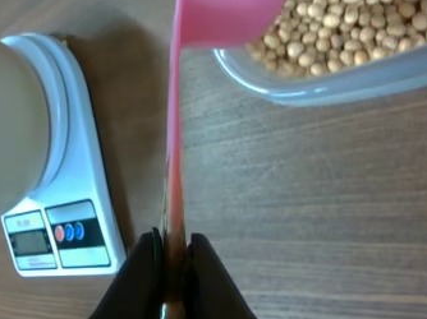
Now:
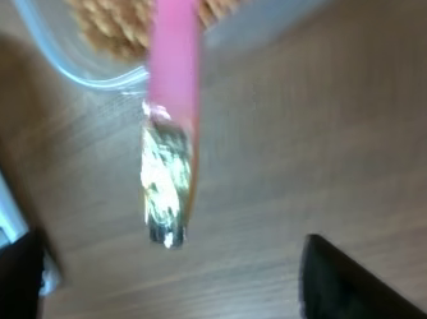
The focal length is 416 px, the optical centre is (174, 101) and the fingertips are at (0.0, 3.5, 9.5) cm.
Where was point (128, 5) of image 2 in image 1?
[292, 24]
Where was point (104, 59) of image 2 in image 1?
[262, 67]
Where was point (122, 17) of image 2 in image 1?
[286, 33]
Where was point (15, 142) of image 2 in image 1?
[122, 125]
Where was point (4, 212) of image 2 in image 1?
[97, 187]
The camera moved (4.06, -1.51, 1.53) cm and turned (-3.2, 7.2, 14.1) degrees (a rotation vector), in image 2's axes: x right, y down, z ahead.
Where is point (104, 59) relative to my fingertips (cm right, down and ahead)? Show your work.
Match in image 1: (262, 67)
Lens distortion: small
Without the rotation = (262, 67) rotated by (3.2, -7.2, -14.1) degrees = (196, 31)
Disparity in x = 196 - 104 = 92 px
Pixels from centre = 196 - 174 = 22 px
Depth = (focal length * move right - pixels from centre * move ahead) / disparity = (416 * 4.06 - 22 * 1.53) / 92 = (1688.96 - 33.66) / 92 = 1655.3 / 92 = 18.0 cm
Right of the camera = (x - centre x) * depth / focal length = (104 - 174) * 18.0 / 416 = -3.0 cm
Down from the camera = (y - centre y) * depth / focal length = (59 - 101) * 18.0 / 416 = -1.8 cm
Offset = (right, down, depth) - fingertips = (-3.0, -1.8, 18.0) - (0.0, 3.5, 9.5) = (-3.0, -5.3, 8.5) cm
Between the fingers? no
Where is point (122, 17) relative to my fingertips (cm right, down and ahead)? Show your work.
Match in image 1: (286, 33)
Lens distortion: small
Without the rotation = (286, 33) rotated by (3.2, -7.2, -14.1) degrees = (211, -8)
Disparity in x = 211 - 122 = 89 px
Pixels from centre = 211 - 174 = 37 px
Depth = (focal length * move right - pixels from centre * move ahead) / disparity = (416 * 4.06 - 37 * 1.53) / 89 = (1688.96 - 56.61) / 89 = 1632.35 / 89 = 18.3 cm
Right of the camera = (x - centre x) * depth / focal length = (122 - 174) * 18.3 / 416 = -2.3 cm
Down from the camera = (y - centre y) * depth / focal length = (17 - 101) * 18.3 / 416 = -3.7 cm
Offset = (right, down, depth) - fingertips = (-2.3, -3.7, 18.3) - (0.0, 3.5, 9.5) = (-2.3, -7.2, 8.8) cm
Between the fingers? no
